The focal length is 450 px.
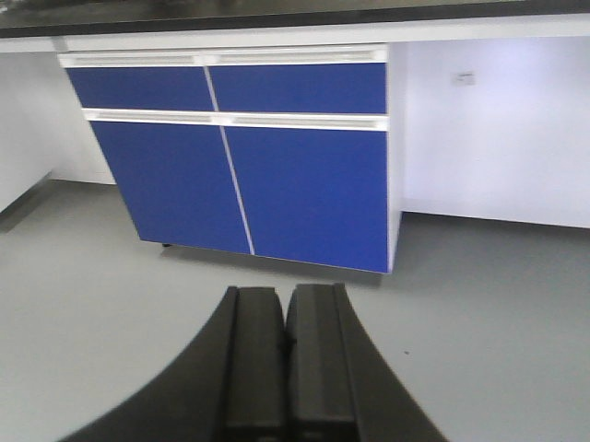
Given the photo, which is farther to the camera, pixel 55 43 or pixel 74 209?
pixel 74 209

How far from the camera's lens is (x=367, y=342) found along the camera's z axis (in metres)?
0.094

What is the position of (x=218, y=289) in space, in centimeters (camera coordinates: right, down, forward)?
(-19.8, 25.9, 132.7)

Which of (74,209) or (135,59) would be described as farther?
(74,209)

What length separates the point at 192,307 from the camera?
128.1 cm

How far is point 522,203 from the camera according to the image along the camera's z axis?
131.8 cm

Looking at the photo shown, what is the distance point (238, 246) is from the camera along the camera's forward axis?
51.50 inches

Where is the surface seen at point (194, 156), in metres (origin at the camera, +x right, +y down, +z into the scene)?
(-0.234, -0.115, 1.147)

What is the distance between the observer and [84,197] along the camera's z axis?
1827mm

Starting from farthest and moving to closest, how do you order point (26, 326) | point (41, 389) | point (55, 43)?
point (26, 326)
point (41, 389)
point (55, 43)

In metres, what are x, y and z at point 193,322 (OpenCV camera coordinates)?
(-0.254, 0.331, 1.237)

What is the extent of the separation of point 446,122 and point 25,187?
1511 mm

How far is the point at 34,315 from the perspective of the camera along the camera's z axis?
1342 millimetres

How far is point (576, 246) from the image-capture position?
124.0 cm

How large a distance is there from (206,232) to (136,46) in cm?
54.4

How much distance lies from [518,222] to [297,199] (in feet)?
2.299

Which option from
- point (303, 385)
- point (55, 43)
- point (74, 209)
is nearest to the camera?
point (303, 385)

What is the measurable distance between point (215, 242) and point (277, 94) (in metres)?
0.540

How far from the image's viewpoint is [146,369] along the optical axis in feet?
3.739

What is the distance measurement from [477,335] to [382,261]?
0.277m

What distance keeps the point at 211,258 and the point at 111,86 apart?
0.603m

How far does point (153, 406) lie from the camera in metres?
0.072

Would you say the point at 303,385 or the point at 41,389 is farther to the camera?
the point at 41,389
